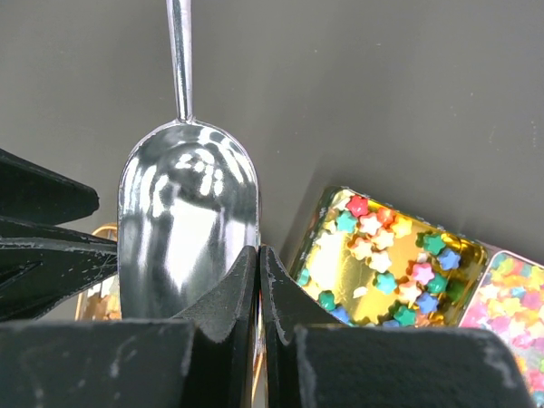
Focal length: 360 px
How distant is the spot at pixel (262, 132) from the spot at pixel (232, 183)? [centimeters] Digits only. -> 24.3
Where along the depth axis is the spot at pixel (325, 51), counting from the camera? [centimeters] Digits only. -> 37.2
depth of the spot at pixel (451, 82)
[centimeters] Digits only. -> 38.3
Quick check: how far is the spot at pixel (137, 61) from the spot at pixel (539, 170)? [centimeters] Digits only. -> 45.4
Along the viewing direction, how far away is the spot at pixel (232, 183)? [centimeters] Digits only. -> 14.5
